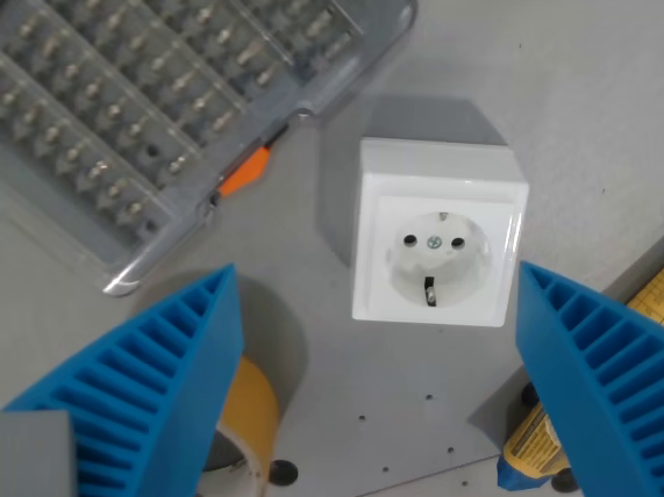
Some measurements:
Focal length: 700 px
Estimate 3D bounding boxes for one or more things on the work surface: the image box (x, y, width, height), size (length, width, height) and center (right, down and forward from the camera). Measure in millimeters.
- white power socket: [352, 138, 177, 188], [61, 60, 50], [41, -9, 282] mm

